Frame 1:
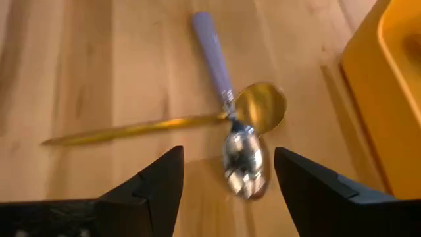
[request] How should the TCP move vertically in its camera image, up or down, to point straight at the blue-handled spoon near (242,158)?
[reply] down
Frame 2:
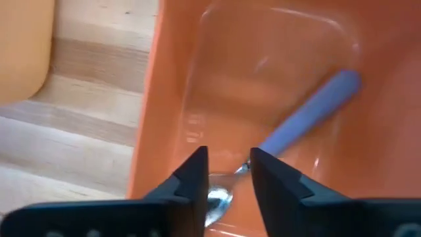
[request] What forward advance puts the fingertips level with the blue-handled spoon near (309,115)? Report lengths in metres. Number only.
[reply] 0.049
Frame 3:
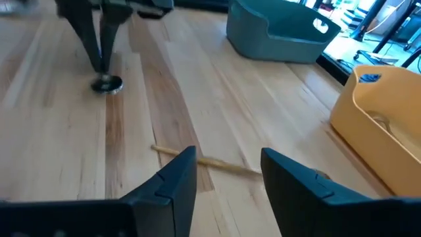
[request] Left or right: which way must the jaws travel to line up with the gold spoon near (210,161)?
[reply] left
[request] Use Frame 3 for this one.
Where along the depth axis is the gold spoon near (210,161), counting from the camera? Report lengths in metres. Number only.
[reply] 0.208
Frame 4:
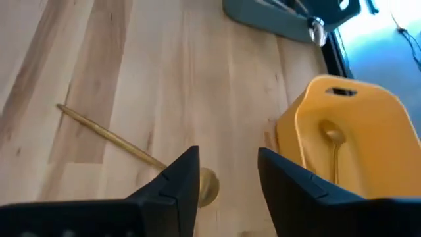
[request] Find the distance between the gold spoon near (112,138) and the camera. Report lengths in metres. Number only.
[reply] 0.209
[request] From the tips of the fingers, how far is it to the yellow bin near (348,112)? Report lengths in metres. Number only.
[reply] 0.245
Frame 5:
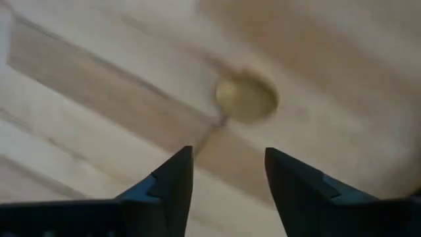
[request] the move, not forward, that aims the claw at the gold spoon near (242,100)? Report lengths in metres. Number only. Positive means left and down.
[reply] -0.008, -0.017
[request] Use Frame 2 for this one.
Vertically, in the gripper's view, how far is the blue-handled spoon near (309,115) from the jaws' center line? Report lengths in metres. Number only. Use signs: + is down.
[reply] -0.004
